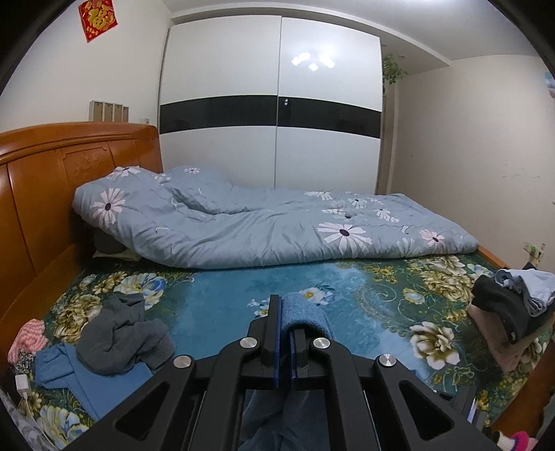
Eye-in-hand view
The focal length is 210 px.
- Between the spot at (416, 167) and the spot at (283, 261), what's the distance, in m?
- around 3.02 m
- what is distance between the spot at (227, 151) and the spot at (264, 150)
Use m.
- around 0.32 m
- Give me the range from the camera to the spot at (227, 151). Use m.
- around 1.67 m
